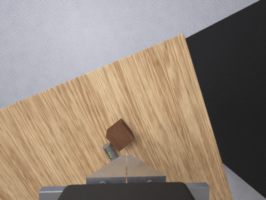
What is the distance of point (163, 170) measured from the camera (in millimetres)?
369

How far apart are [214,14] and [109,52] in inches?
30.26

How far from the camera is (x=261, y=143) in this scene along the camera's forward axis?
0.609 m

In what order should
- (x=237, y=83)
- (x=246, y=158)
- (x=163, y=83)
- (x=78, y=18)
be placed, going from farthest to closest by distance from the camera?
(x=78, y=18) → (x=246, y=158) → (x=237, y=83) → (x=163, y=83)

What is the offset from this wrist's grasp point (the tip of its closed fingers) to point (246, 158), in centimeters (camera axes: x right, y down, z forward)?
(61.5, 24.4, 57.6)

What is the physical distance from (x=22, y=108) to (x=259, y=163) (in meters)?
0.968

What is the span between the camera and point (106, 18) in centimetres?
87.6

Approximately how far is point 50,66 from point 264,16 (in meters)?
1.025

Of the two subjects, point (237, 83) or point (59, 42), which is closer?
point (237, 83)

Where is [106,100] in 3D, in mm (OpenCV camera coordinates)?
(-61, 0, 317)

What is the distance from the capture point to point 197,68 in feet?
2.757

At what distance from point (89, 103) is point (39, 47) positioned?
2.611ft

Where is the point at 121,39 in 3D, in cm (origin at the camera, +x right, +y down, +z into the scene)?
(-7.5, -39.2, 91.0)

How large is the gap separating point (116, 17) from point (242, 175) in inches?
49.01

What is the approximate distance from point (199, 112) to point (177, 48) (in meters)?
0.166

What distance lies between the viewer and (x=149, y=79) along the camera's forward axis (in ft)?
1.051

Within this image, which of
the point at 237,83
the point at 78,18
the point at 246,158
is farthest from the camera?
the point at 78,18

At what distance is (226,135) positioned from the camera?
0.836 metres

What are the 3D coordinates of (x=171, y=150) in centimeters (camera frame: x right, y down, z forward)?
(9.9, 13.0, 36.1)

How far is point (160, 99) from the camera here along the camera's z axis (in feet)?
1.091

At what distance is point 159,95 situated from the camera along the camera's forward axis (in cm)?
33.0

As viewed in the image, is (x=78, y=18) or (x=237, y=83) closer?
(x=237, y=83)

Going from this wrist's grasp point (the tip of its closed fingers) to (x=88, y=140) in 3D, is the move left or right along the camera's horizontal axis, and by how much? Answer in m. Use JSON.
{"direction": "left", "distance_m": 0.097}

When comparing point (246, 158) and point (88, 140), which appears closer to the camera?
point (88, 140)

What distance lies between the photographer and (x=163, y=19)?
3.017 feet

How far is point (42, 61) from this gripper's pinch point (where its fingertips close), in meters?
0.953

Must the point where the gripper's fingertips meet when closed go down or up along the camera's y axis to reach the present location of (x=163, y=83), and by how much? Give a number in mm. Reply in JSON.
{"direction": "up", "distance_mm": 106}
